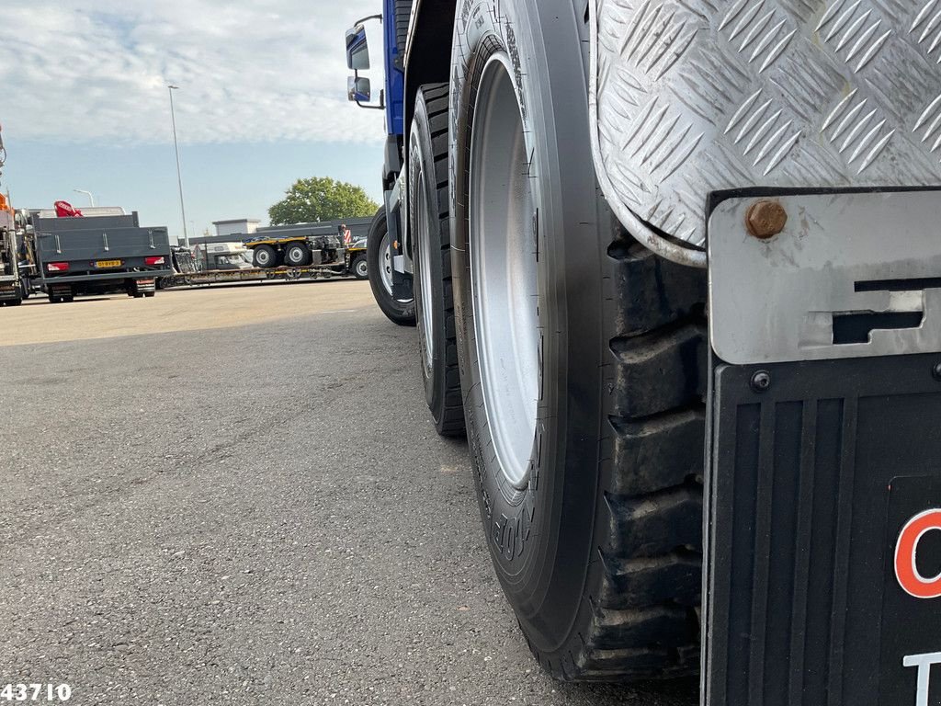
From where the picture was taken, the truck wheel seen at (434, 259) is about 2.82 m away.
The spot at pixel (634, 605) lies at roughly 2.44 m from the camera.
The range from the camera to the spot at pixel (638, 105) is 2.38 m.
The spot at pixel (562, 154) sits 2.43 m from the camera.
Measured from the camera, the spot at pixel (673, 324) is 2.41 m away.
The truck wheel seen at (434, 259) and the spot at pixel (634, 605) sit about 1.11 m from each other.
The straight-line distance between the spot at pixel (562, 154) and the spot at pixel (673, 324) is 0.50 m.
